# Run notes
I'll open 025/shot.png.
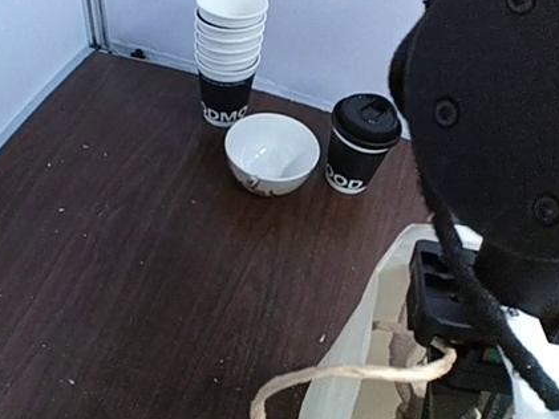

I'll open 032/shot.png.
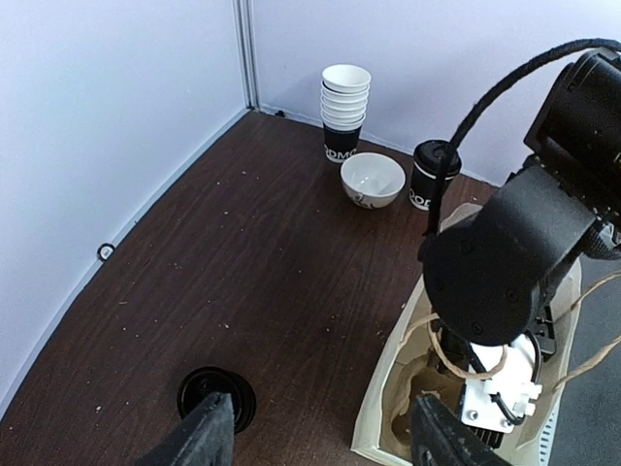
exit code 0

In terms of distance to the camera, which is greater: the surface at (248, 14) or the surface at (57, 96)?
surface at (248, 14)
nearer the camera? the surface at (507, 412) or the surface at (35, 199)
surface at (507, 412)
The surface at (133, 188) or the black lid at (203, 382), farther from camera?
surface at (133, 188)
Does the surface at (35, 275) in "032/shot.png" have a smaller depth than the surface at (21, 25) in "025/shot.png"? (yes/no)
Yes
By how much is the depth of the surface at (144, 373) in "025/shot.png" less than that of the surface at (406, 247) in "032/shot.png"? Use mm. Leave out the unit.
137
